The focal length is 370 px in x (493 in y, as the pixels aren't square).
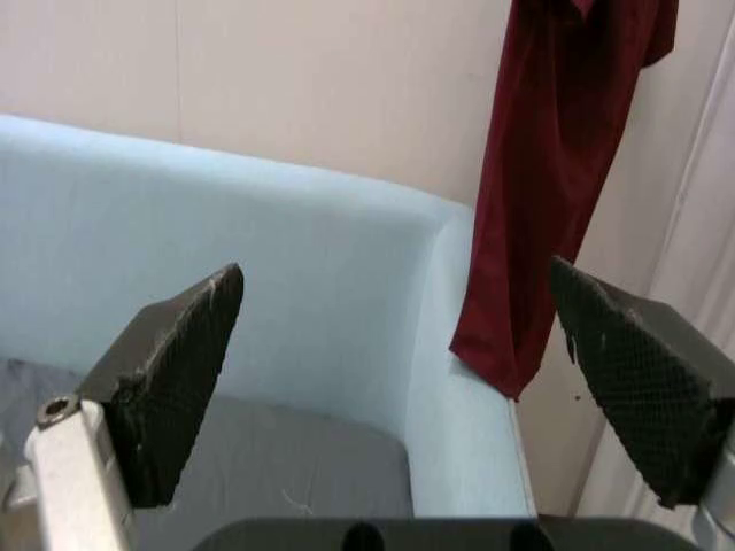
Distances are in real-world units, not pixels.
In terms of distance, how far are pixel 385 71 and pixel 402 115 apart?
2.88 inches

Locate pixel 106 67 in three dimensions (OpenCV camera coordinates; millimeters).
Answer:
(-520, -318, 751)

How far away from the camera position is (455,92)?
752 mm

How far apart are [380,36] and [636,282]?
2.136ft

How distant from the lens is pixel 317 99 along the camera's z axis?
2.558 ft

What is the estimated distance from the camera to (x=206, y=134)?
0.807 m

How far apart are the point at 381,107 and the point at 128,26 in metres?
0.514

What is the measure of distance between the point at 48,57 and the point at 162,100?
0.218 meters

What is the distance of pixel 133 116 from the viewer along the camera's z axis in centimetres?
79.1

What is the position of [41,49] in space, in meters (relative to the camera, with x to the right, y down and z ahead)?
(-0.643, -0.340, 0.744)

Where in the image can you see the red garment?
(563, 172)

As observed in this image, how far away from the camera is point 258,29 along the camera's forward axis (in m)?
0.730

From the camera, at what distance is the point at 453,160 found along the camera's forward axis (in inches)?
30.92

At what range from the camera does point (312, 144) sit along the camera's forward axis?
2.638 feet

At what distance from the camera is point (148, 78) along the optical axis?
76.1 centimetres
